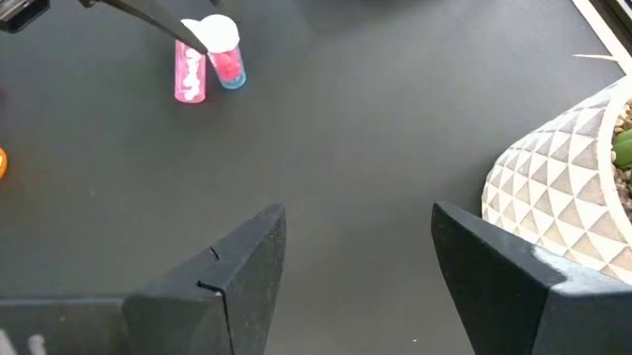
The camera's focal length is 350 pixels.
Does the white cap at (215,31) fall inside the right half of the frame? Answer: no
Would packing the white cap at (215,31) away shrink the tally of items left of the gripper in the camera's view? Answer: yes
